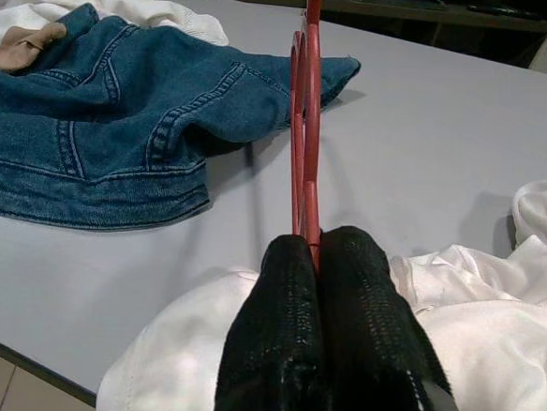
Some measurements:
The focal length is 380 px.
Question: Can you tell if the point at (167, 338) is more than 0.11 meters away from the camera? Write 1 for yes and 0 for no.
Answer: 1

